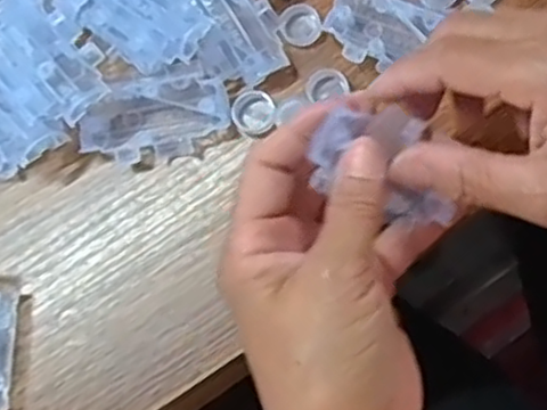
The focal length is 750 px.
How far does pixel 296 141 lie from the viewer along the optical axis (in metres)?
0.297

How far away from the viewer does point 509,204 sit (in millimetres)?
262

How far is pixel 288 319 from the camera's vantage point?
269 millimetres

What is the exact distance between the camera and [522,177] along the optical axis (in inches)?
10.14

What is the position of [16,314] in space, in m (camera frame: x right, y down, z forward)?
(-0.110, 0.047, 0.384)

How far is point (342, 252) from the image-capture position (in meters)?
0.268

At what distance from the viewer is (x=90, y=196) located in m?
0.390

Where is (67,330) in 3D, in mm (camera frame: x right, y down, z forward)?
(-87, 54, 378)

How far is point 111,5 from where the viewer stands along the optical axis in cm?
38.0

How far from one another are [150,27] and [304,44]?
73mm

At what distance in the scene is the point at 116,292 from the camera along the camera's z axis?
0.376 metres

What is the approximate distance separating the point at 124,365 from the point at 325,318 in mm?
134

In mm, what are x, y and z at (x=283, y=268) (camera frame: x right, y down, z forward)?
(6, 22, 281)

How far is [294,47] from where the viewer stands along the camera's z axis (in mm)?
382
